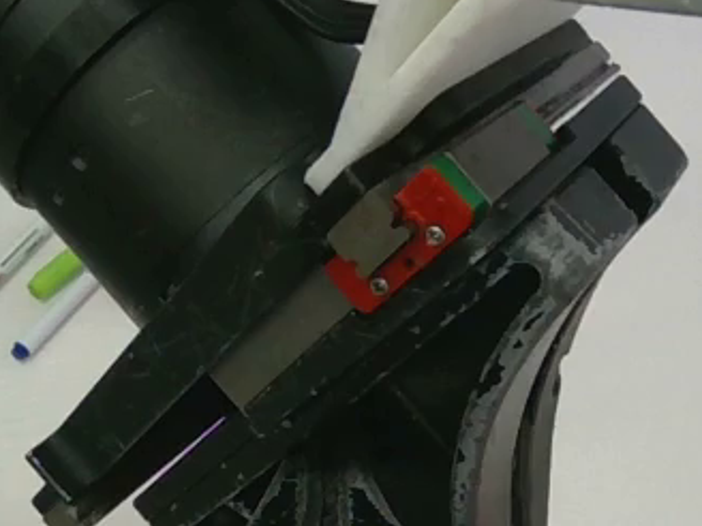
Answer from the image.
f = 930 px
[request] Need to know the nearer one: point (411, 398) or point (347, 127).
[reply] point (347, 127)
[request] How far are point (24, 84) and point (347, 191) from each other? Answer in mm. No need to be exact. Number only.
[reply] 58
[request] Given point (371, 274) and point (283, 435), return the one farther from the camera.
[reply] point (283, 435)
